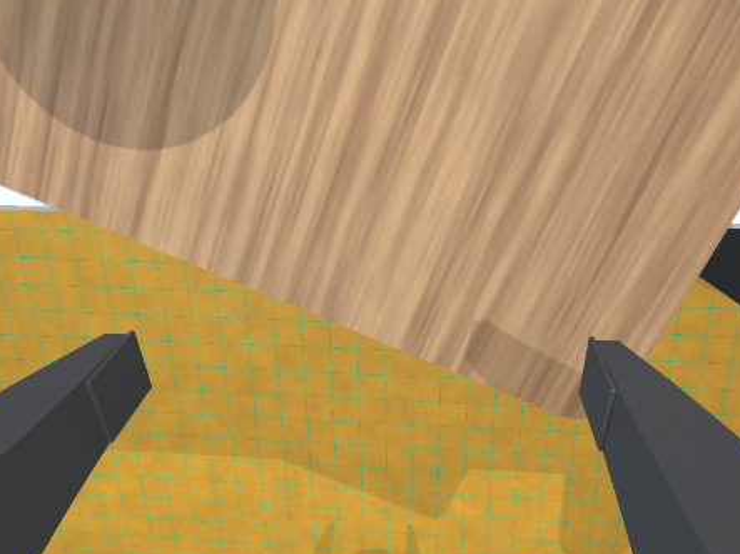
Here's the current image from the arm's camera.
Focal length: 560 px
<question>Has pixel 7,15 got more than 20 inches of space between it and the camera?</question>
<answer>no</answer>
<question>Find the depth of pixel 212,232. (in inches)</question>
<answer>8.0</answer>
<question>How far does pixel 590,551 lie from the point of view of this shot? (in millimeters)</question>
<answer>1051</answer>
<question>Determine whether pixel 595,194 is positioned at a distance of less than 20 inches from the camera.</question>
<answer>yes</answer>
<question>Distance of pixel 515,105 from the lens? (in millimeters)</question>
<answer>174</answer>
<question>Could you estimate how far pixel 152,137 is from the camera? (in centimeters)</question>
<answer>19.7</answer>
